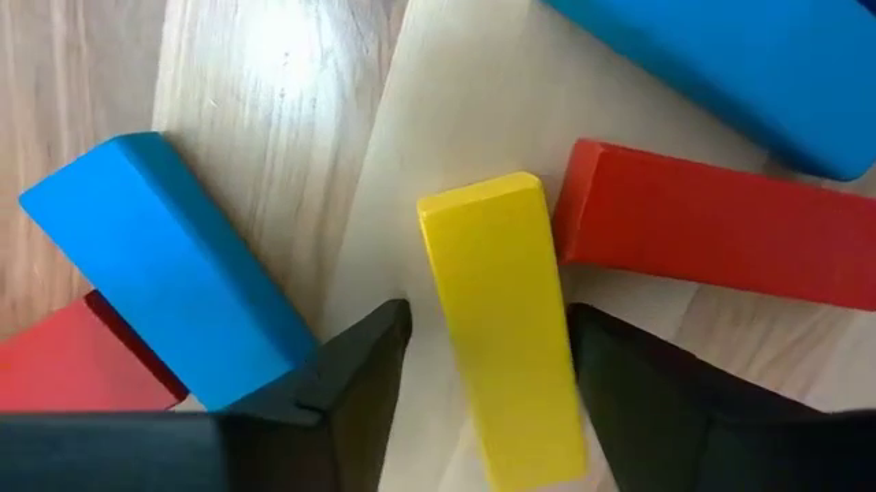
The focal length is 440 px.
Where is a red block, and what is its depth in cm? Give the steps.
Position in the image: (661, 216)
Edges: (711, 283), (728, 171)
Span in the image = √((728 - 711)² + (283 - 171)²) = 113 px
Actual span ≈ 2.3 cm
Distance from the camera = focal length × actual span / span in the image = 440 × 2.3 / 113 = 9.0 cm
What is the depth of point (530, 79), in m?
0.087
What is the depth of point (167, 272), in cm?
8.4
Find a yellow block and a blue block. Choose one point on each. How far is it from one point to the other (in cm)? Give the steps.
Yellow block: pixel (485, 223), depth ≈ 7.8 cm
Blue block: pixel (123, 209), depth ≈ 7.9 cm
Difference in the image plane ≈ 6.5 cm
Depth difference = 7.9 - 7.8 = 0.1 cm
Distance = √(difference in the image plane² + depth difference²) = √(6.5² + 0.1²) = 6.5 cm
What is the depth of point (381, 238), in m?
0.097
